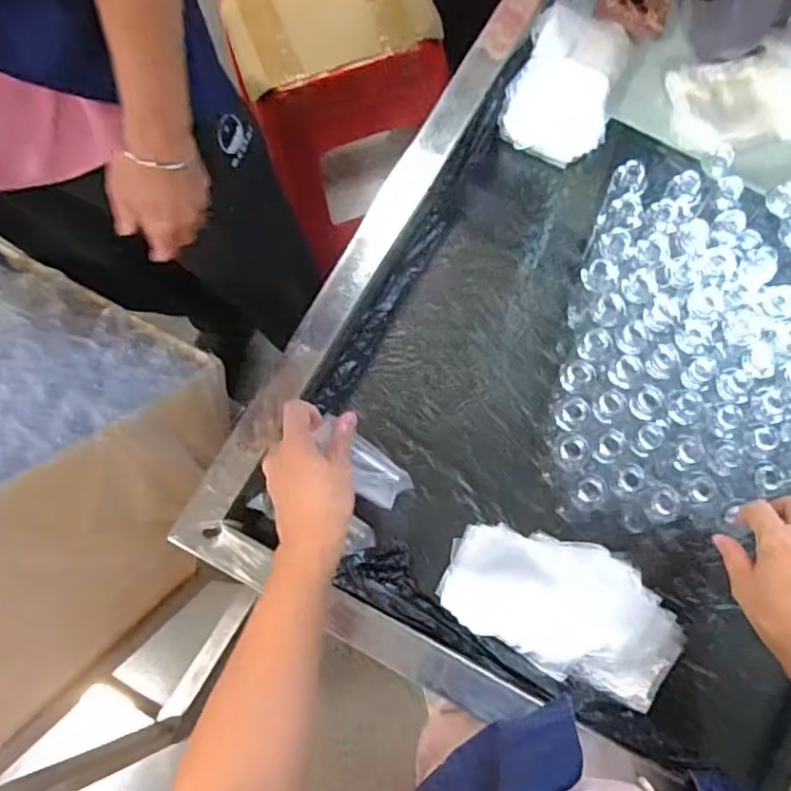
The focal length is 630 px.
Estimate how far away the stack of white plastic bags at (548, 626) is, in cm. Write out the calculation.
Edges: (455, 542), (674, 665)
Actual size ≈ 23.2 cm
Size in the image = √((674 - 455)² + (665 - 542)²) = 251 px
Distance from the camera = focal length · actual size / size in the image = 630 · 23.2 / 251 = 58.2 cm
